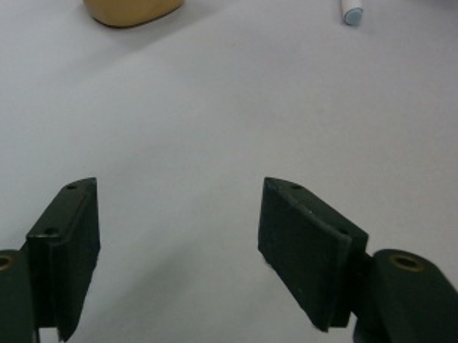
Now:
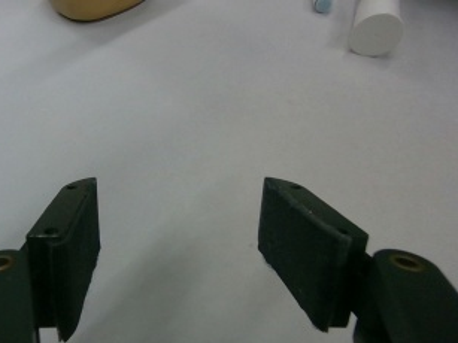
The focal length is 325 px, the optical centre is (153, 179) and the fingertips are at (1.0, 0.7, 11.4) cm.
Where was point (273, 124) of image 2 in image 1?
[303, 132]
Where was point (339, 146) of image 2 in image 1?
[368, 155]
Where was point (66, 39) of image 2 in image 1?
[101, 44]
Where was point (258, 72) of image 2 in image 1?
[289, 81]
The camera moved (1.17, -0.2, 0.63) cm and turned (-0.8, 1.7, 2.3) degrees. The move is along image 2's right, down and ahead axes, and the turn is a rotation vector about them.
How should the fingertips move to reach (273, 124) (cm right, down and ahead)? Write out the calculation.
Match in image 1: (303, 132)
Lens distortion: small
Corrected for the turn = (303, 132) rotated by (0.8, -1.7, -2.3) degrees = (290, 122)
Disparity in x = 290 - 273 = 17 px
Pixels from centre = 290 - 153 = 137 px
Depth = (focal length × move right - pixels from centre × move ahead) / disparity = (325 × 1.17 - 137 × 0.63) / 17 = (380.25 - 86.31) / 17 = 293.94 / 17 = 17.3 cm
Right of the camera = (x - centre x) × depth / focal length = (273 - 153) × 17.3 / 325 = 6.4 cm
Down from the camera = (y - centre y) × depth / focal length = (124 - 179) × 17.3 / 325 = -2.9 cm
Offset = (right, down, depth) - fingertips = (6.4, -2.9, 17.3) - (1.0, 0.7, 11.4) = (5.4, -3.6, 5.9) cm
If I closed now, would that point be between the fingertips? no
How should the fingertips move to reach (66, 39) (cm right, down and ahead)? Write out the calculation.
Match in image 1: (101, 44)
Lens distortion: small
Corrected for the turn = (101, 44) rotated by (0.8, -1.7, -2.3) degrees = (85, 40)
Disparity in x = 85 - 66 = 19 px
Pixels from centre = 85 - 153 = -68 px
Depth = (focal length × move right - pixels from centre × move ahead) / disparity = (325 × 1.17 - (-68) × 0.63) / 19 = (380.25 - (-42.84)) / 19 = 423.09 / 19 = 22.3 cm
Right of the camera = (x - centre x) × depth / focal length = (66 - 153) × 22.3 / 325 = -6.0 cm
Down from the camera = (y - centre y) × depth / focal length = (39 - 179) × 22.3 / 325 = -9.6 cm
Offset = (right, down, depth) - fingertips = (-6.0, -9.6, 22.3) - (1.0, 0.7, 11.4) = (-7.0, -10.3, 10.9) cm
If I closed now, would that point be between the fingertips? no
